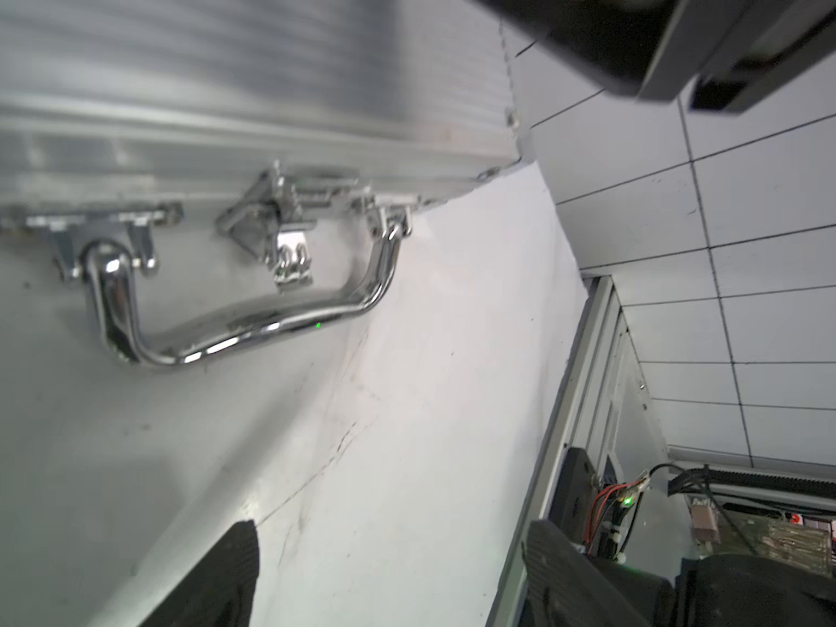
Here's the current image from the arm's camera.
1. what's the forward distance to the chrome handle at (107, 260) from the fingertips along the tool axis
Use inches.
0.7 in
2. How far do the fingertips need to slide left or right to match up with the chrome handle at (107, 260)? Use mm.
left 61 mm
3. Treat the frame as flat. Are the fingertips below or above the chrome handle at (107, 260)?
below
